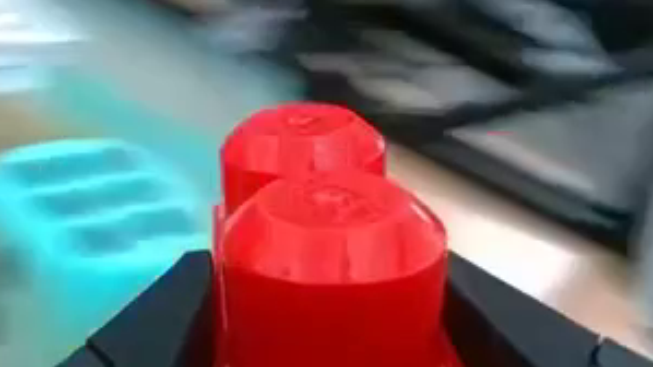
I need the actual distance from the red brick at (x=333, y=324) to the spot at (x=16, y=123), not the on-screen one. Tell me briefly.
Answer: Looks like 12.0 inches.
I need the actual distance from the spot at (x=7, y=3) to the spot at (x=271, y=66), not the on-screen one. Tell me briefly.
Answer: Looks like 11.9 inches.
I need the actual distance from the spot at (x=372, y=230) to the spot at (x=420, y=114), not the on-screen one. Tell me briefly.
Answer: Looks like 23.9 inches.
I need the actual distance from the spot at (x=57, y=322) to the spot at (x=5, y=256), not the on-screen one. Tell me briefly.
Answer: Looks like 1.2 inches.
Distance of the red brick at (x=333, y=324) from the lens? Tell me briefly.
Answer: Its depth is about 3.1 inches.
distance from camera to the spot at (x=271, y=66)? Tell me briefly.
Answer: Roughly 26.4 inches from the viewpoint.
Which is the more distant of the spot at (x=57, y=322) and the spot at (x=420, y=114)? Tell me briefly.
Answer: Farther: the spot at (x=420, y=114)
